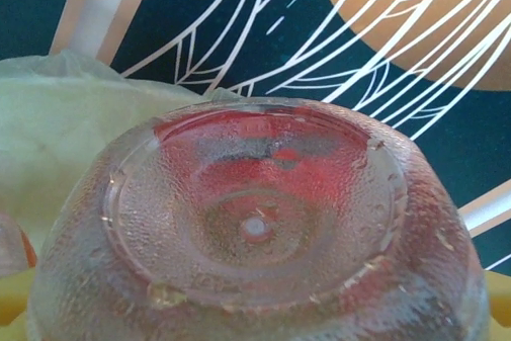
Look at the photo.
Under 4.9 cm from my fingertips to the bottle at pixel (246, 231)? yes
